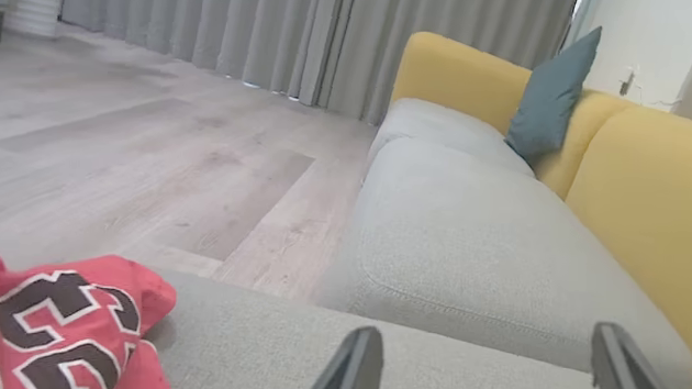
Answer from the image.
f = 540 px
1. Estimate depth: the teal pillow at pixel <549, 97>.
That's 1.91m.
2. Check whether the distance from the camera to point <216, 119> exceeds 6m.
No.
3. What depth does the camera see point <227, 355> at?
It's about 0.40m away.
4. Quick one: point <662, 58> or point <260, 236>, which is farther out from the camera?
Point <662, 58>, I'd say.
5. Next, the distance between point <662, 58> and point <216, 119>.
~1.94m
